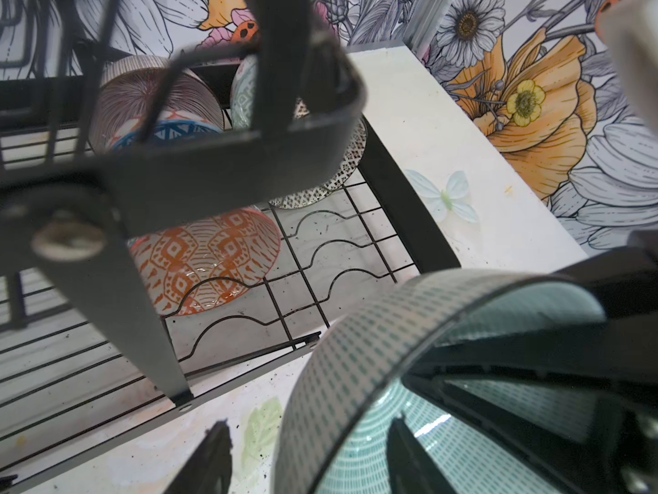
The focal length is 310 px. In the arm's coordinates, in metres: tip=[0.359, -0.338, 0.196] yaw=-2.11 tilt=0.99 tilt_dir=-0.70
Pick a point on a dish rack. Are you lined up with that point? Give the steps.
Dish rack: at (18, 393)
Going straight down, the gripper lands at: (307, 442)
Error right in the image ≈ -0.172 m
Error up in the image ≈ 0.032 m
Image right, in the arm's axes = (cos(yaw), sin(yaw)) = (cos(-2.11), sin(-2.11)) = (-0.513, -0.858)
Image up, in the arm's axes = (-sin(yaw), cos(yaw)) = (0.858, -0.513)
Move = error right * image right + error up * image up = -0.172 * (-0.513, -0.858) + 0.032 * (0.858, -0.513) = (0.116, 0.131) m
New position = tip + move = (0.359, -0.338) + (0.116, 0.131) = (0.475, -0.207) m
Distance to move = sqrt(0.116^2 + 0.131^2) = 0.175 m
Lined up (within 0.02 m)? 0.175 >= 0.02, so no
